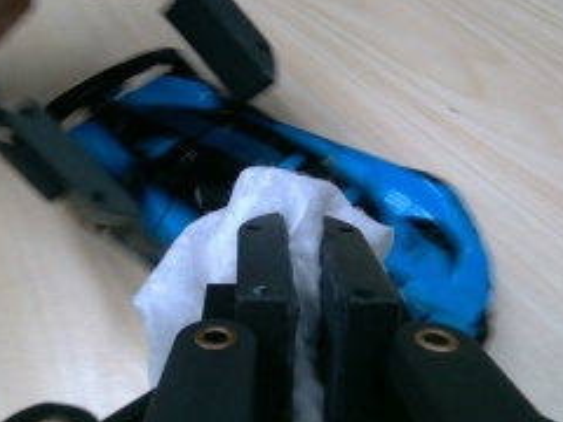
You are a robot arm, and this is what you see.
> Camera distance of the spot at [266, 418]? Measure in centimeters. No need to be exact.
Depth: 8 cm.
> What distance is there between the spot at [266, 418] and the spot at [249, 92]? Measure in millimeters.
About 114 mm, straight-line.
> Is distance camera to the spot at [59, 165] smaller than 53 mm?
no
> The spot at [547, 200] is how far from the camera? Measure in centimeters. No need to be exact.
Around 17 cm.
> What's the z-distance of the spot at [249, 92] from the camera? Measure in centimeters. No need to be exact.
I'd say 17 cm.
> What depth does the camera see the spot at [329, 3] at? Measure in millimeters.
I'd estimate 252 mm.
